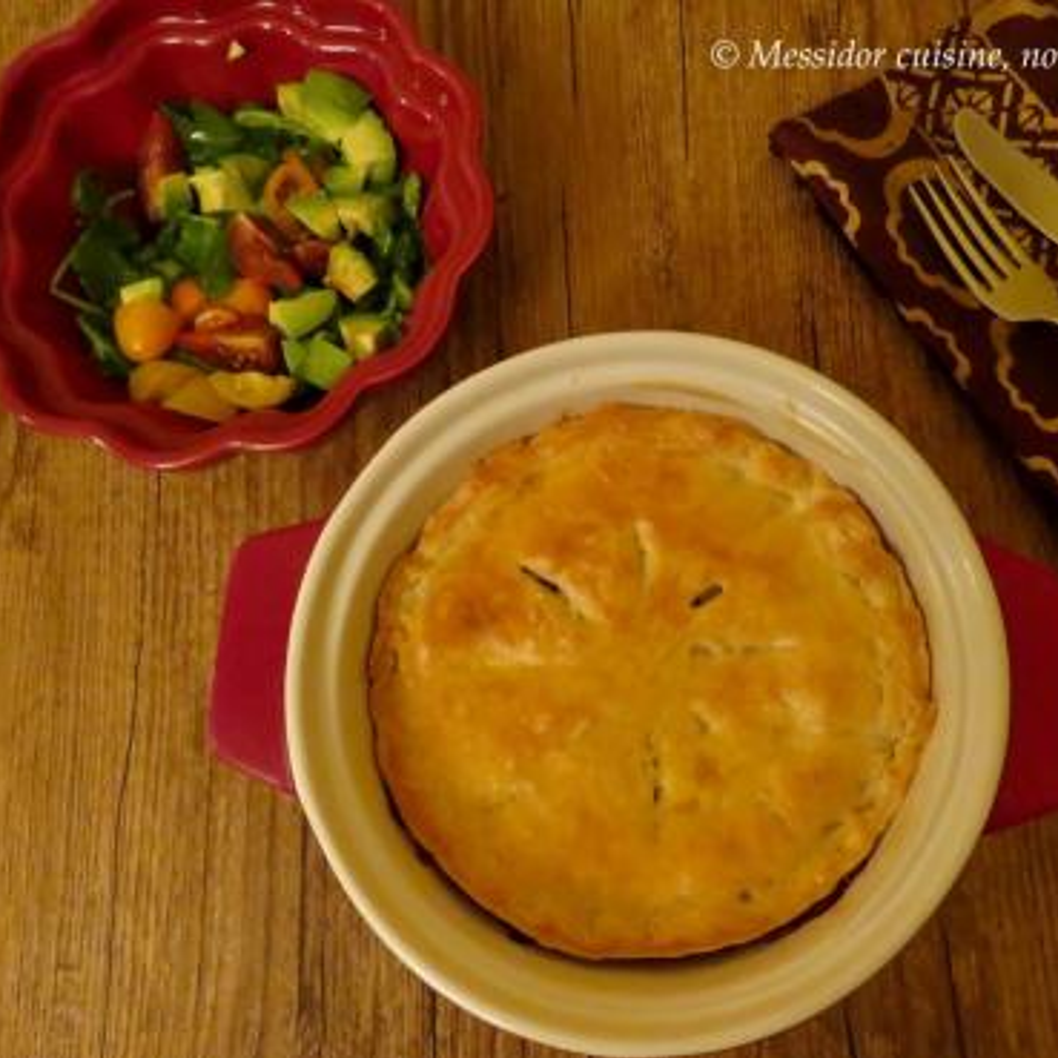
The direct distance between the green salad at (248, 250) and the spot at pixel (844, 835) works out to twenty-seven centimetres.
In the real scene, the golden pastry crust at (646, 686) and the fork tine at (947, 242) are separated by nineteen centimetres, point to point.
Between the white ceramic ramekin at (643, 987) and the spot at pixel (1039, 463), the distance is twenty-one centimetres.
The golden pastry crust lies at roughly fifty-one centimetres from the camera.
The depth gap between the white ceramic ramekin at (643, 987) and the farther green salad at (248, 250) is ten centimetres.
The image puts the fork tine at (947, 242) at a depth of fifty-eight centimetres.
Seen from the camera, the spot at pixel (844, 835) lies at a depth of fifty centimetres.
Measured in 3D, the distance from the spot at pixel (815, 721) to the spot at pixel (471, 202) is twenty centimetres.
